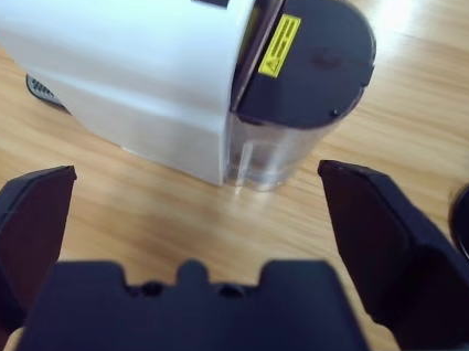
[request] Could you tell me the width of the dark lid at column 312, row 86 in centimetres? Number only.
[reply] 6
